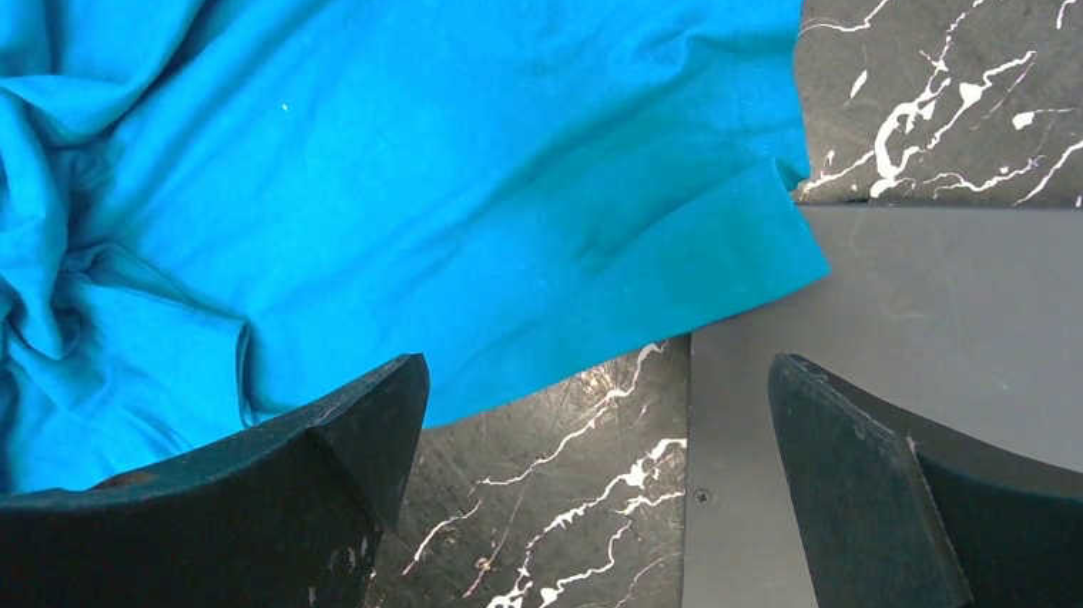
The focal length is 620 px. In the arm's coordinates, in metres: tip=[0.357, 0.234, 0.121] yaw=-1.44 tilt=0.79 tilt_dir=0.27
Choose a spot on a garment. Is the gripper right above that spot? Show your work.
Garment: pixel (371, 148)
Going straight down, the gripper lands at: (605, 322)
Error right in the image ≈ -0.101 m
Error up in the image ≈ 0.065 m
Image right, in the arm's axes = (cos(yaw), sin(yaw)) = (cos(-1.44), sin(-1.44)) = (0.130, -0.991)
Image up, in the arm's axes = (-sin(yaw), cos(yaw)) = (0.991, 0.130)
Move = error right × image right + error up × image up = -0.101 × (0.130, -0.991) + 0.065 × (0.991, 0.130) = (0.051, 0.109) m
Goal = tip + move = (0.357, 0.234) + (0.051, 0.109) = (0.408, 0.343) m
Length of the move = √(0.051² + 0.109²) = 0.120 m
Lined up (within 0.02 m)? 0.120 ≥ 0.02, so no
